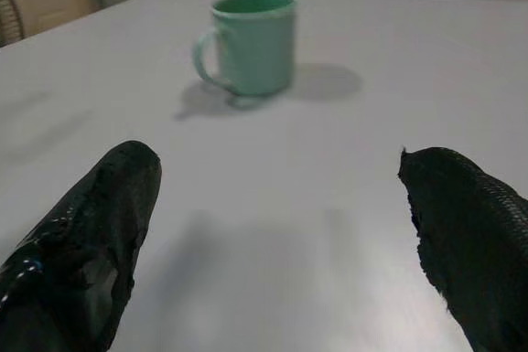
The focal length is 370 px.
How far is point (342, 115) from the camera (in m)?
0.296
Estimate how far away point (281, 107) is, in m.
0.313
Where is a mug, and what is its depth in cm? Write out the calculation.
Position in the image: (252, 44)
Opposite edges: (196, 43), (295, 46)
Apparent span = √((295 - 196)² + (46 - 43)²) = 99 px
Real span ≈ 8.9 cm
Depth = focal length × real span / apparent span = 370 × 8.9 / 99 = 33.3 cm
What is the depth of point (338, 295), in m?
0.174
